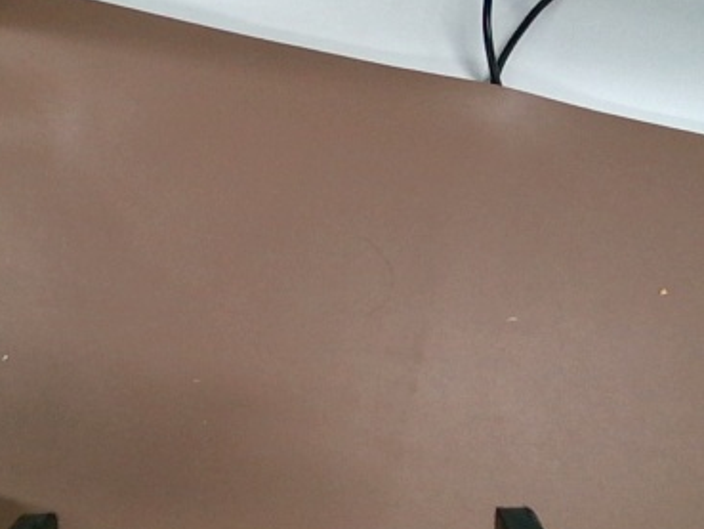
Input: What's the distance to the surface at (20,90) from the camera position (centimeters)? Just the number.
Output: 55.1
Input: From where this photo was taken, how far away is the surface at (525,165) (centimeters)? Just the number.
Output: 55.7
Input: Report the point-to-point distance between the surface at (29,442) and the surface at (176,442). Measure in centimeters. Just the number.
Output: 10.3
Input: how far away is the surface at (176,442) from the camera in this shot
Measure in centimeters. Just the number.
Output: 51.3
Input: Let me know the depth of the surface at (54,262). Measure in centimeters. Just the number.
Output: 53.1
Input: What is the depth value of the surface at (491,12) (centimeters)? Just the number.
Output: 58.3
